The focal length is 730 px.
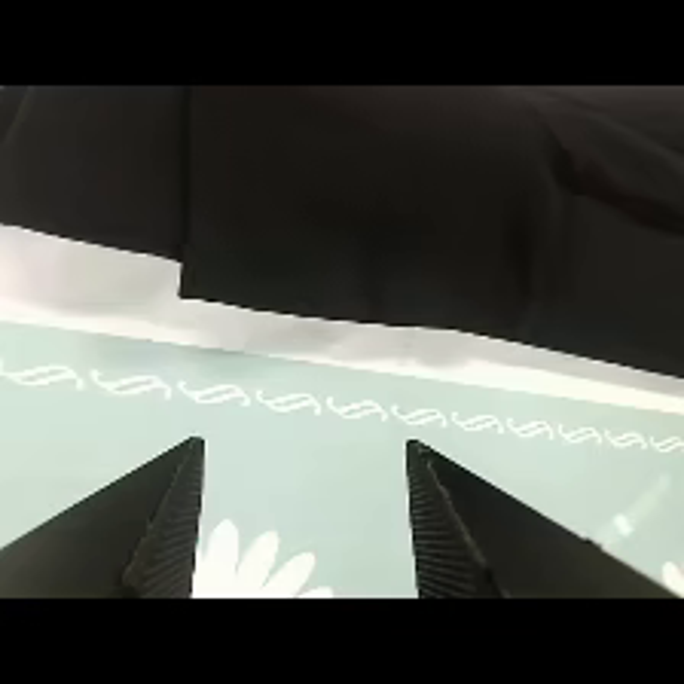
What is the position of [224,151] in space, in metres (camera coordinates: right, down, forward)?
(-0.038, -0.081, 0.292)

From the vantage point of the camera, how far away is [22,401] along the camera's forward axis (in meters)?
0.28

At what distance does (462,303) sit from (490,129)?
82 millimetres

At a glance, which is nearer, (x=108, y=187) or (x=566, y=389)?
(x=108, y=187)

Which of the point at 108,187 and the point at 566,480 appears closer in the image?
the point at 108,187

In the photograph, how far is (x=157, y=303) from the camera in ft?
0.98

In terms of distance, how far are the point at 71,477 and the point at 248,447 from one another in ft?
0.24

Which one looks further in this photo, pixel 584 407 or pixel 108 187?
pixel 584 407

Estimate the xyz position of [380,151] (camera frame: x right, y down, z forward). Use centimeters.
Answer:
(2.7, -8.9, 32.0)

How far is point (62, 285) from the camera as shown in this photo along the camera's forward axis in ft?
0.93

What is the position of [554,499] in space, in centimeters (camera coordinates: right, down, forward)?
(12.4, 7.7, 38.8)

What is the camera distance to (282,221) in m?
0.30

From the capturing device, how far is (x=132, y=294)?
0.29m

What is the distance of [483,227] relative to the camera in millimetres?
344

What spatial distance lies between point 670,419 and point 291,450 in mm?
237

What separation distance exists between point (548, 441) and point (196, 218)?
0.716ft

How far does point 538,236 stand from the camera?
0.35 m

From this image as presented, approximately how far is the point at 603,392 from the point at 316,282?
0.614 ft

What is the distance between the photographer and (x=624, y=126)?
1.204 ft

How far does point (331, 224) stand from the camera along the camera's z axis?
0.31 metres

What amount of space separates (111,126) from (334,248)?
4.01 inches
